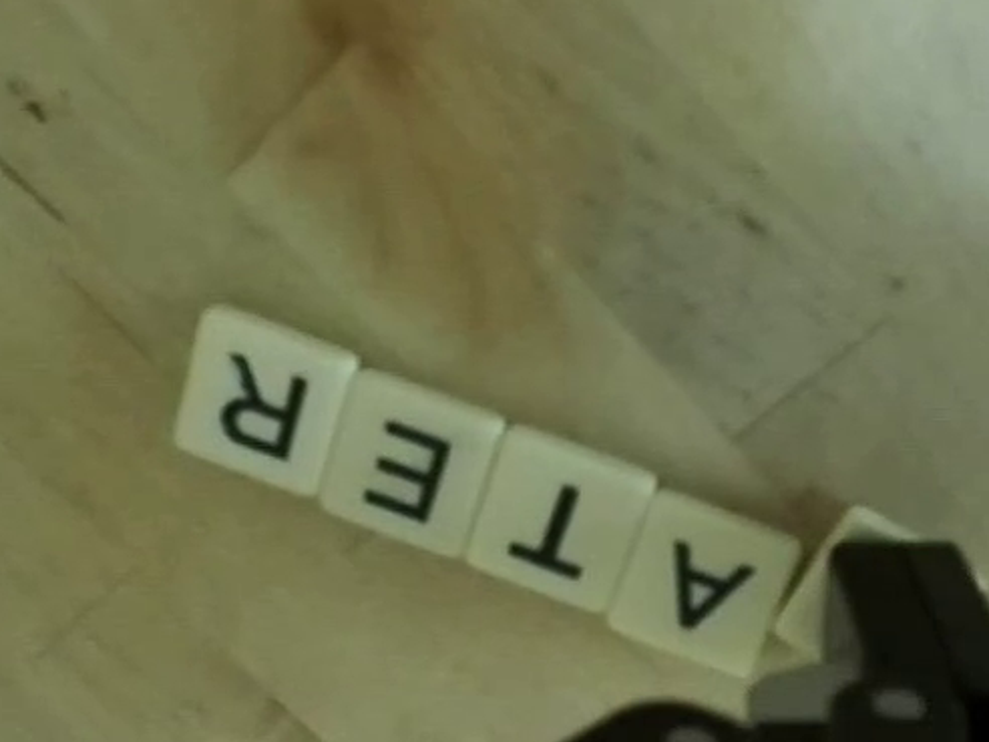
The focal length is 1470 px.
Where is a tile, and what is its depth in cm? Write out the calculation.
Location: (411, 463)
Edges: (335, 437), (484, 487)
Size in the image = √((484 − 335)² + (487 − 437)²) = 157 px
True size ≈ 1.8 cm
Distance from the camera = focal length × true size ÷ size in the image = 1470 × 1.8 ÷ 157 = 16.9 cm
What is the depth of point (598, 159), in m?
0.161
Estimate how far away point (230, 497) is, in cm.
18.4
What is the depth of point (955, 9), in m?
0.150
